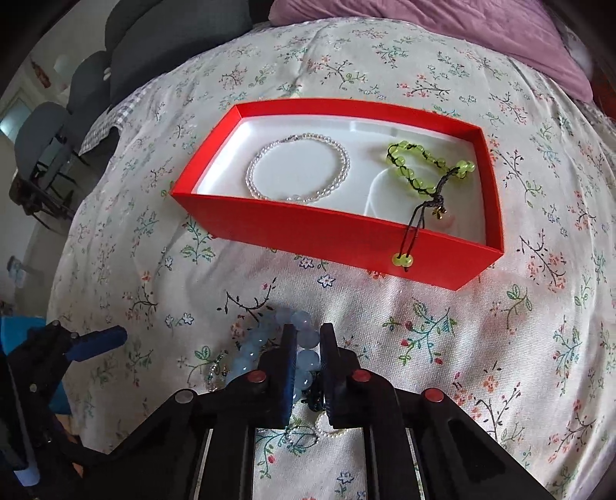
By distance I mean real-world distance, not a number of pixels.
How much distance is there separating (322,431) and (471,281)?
5.03 inches

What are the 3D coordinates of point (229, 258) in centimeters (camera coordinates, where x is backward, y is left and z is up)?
(-16.2, 5.6, 0.9)

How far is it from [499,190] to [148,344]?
0.995 feet

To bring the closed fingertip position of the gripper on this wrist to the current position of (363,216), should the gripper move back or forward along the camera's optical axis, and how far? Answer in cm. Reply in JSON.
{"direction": "back", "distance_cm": 3.8}

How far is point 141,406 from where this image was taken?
129 millimetres

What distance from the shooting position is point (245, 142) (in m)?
0.151

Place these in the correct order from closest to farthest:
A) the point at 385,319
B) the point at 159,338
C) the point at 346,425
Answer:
the point at 346,425 → the point at 385,319 → the point at 159,338

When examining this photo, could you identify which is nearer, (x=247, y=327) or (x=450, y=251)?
(x=450, y=251)

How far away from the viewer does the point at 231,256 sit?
0.162m

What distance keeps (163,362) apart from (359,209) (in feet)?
0.553

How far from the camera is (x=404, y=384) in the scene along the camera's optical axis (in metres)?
0.113

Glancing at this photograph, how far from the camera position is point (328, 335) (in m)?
0.108

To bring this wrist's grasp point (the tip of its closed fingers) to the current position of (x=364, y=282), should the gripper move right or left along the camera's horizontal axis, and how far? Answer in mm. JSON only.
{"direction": "right", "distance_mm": 31}

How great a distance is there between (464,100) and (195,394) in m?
0.323

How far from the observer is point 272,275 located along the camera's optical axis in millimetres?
149

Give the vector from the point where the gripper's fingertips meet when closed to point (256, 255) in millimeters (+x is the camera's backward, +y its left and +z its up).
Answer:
(-28, 37, 47)

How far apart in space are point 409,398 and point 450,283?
0.079 metres

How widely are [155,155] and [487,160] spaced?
0.350 m

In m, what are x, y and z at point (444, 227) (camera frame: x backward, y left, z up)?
(-0.101, -0.066, 0.021)

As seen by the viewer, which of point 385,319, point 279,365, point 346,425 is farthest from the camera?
point 385,319

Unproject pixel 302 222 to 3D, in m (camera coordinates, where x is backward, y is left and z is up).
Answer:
(-0.109, 0.003, 0.023)

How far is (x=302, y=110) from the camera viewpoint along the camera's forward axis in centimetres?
14.0

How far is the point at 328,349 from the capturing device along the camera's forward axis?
0.097 m

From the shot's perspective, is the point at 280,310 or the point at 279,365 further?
the point at 280,310

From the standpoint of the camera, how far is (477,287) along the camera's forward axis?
4.77 inches

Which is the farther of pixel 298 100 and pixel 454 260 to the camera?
pixel 298 100

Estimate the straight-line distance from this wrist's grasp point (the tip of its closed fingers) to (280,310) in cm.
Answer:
2.6
